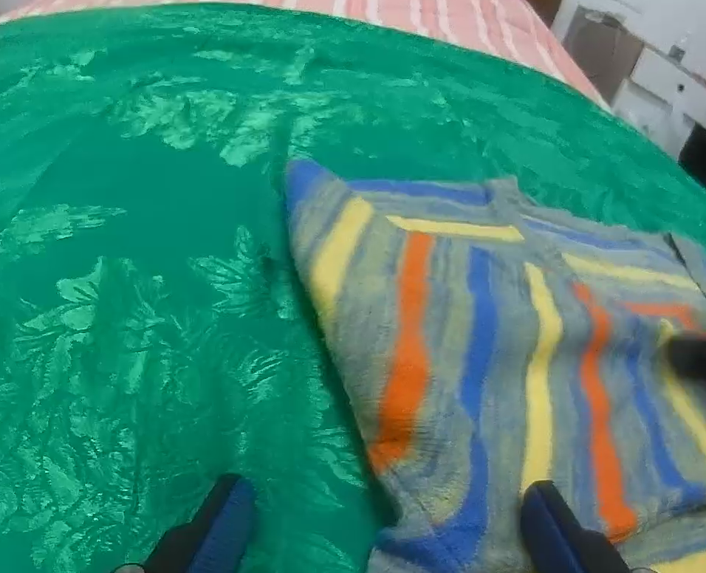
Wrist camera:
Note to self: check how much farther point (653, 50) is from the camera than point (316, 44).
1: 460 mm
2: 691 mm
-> 2
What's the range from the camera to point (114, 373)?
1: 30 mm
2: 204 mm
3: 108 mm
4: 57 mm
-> 3
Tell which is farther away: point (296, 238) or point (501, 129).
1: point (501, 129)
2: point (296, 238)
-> 1
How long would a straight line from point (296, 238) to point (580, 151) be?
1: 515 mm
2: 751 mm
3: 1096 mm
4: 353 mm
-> 4
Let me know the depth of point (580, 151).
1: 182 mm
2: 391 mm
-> 2
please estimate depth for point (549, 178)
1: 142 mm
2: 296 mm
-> 2
